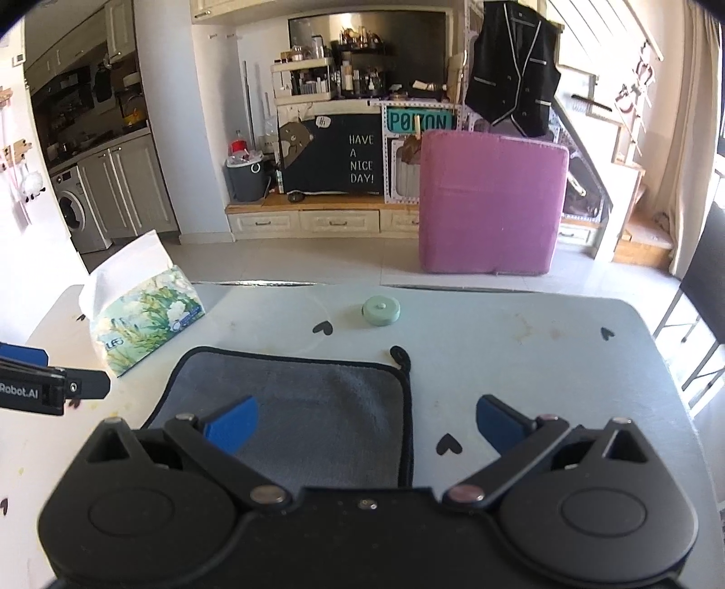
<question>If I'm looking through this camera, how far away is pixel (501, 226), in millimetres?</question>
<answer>about 1582 mm</answer>
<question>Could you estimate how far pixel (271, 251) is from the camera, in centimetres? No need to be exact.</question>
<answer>about 197 cm</answer>
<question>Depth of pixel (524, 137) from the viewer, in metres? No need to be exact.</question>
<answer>about 1.41 m</answer>
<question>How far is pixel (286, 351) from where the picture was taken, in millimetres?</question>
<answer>about 424 mm</answer>
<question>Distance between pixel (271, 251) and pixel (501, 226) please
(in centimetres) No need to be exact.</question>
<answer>about 133 cm</answer>
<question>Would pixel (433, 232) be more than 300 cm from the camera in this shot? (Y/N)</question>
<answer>N</answer>
